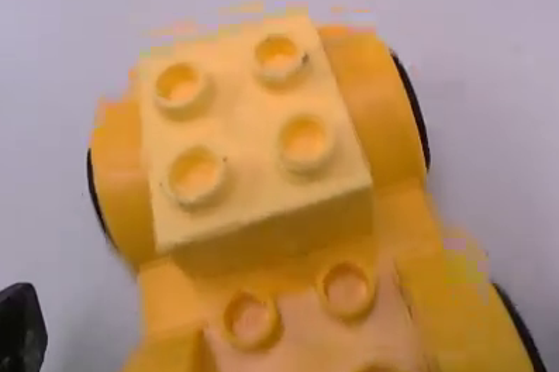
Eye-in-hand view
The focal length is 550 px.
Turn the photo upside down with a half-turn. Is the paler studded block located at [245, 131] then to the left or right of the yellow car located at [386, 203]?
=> Right.
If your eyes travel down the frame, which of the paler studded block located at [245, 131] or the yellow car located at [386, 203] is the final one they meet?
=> The yellow car.
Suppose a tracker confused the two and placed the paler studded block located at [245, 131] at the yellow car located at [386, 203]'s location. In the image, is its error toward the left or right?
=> Right.
